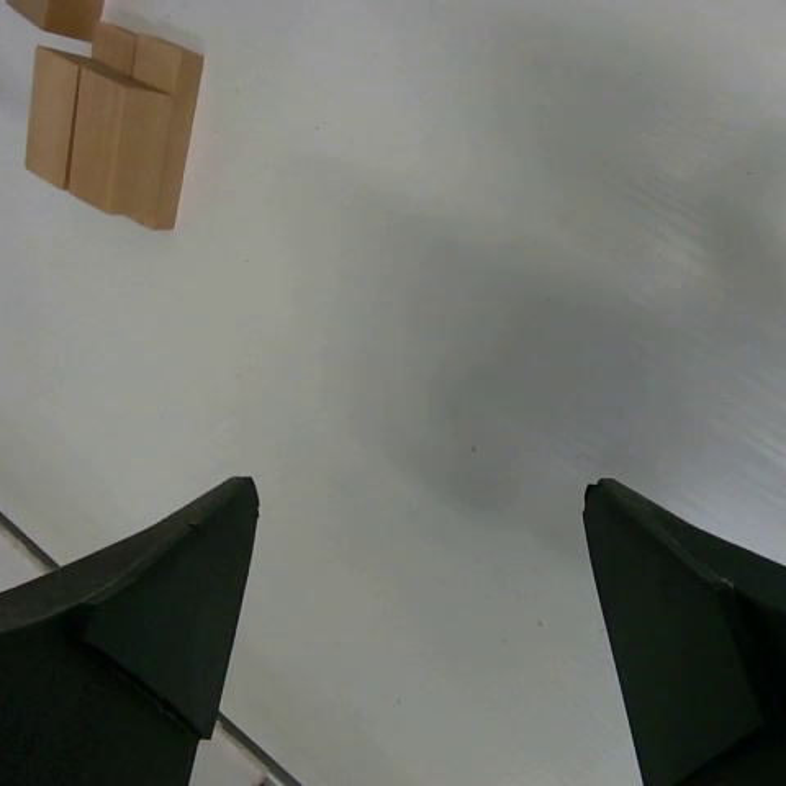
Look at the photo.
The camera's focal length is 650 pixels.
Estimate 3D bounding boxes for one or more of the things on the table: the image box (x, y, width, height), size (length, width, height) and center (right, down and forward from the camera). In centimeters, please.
- wooden block: [69, 67, 103, 148], [5.1, 2.6, 3.7], [-10.6, -10.4, 27.4] cm

